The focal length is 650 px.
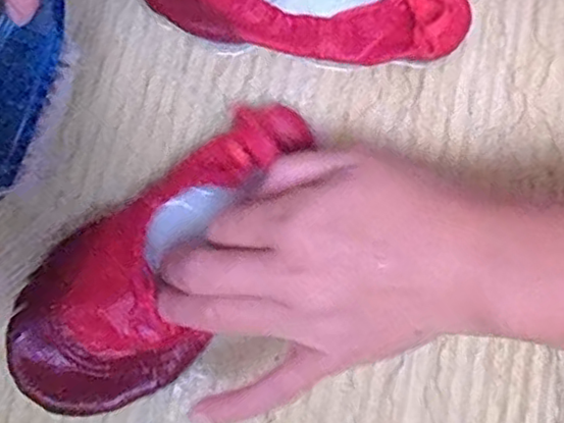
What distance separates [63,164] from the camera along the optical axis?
1.047 ft

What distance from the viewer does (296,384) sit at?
251 mm

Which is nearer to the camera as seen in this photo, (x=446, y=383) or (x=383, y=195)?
(x=383, y=195)

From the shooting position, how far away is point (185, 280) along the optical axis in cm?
25.8

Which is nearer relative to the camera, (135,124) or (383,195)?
(383,195)

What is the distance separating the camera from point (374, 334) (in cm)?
25.1

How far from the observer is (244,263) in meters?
0.25

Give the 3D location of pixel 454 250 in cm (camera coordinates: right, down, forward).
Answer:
(6.3, 1.4, 23.7)

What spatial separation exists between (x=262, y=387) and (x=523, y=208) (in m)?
0.12

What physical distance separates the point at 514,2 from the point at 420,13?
2.56 inches

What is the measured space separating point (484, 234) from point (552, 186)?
109mm

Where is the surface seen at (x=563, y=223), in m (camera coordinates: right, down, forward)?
(0.099, 0.004, 0.231)

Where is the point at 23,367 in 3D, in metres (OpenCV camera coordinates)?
(-0.111, 0.067, 0.276)

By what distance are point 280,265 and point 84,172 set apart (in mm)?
130

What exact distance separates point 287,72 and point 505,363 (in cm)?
17.7

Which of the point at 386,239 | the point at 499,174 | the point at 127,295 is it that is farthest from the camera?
the point at 499,174

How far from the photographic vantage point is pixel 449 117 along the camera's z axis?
0.33m

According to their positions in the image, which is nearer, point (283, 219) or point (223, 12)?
point (283, 219)

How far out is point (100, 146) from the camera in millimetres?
322

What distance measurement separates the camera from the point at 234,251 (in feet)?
0.83

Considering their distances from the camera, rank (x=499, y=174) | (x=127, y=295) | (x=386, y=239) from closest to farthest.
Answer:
(x=386, y=239)
(x=127, y=295)
(x=499, y=174)

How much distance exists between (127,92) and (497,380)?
0.23m

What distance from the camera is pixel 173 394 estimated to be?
293mm
